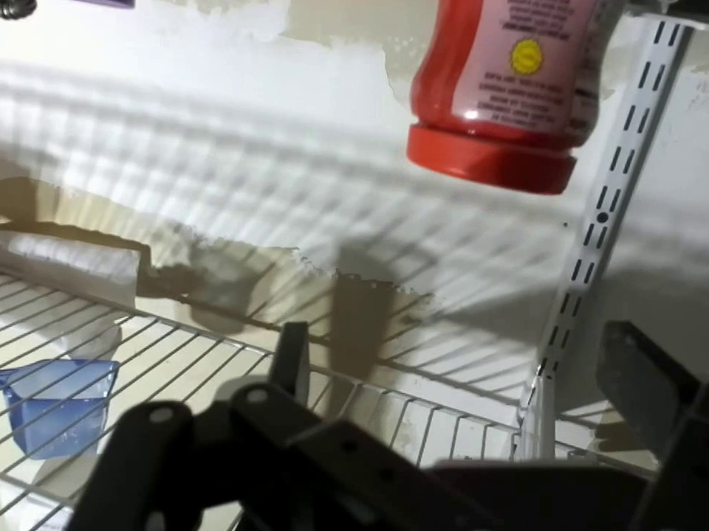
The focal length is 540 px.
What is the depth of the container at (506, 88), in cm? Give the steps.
Physical span ≈ 6.3 cm
Edges: (423, 60), (597, 102)
Apparent span = √((597 − 423)² + (102 − 60)²) = 179 px
Distance = focal length × physical span ÷ apparent span = 540 × 6.3 ÷ 179 = 19.0 cm
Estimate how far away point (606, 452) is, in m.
0.511
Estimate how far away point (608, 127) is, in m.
0.439
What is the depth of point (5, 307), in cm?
56.9
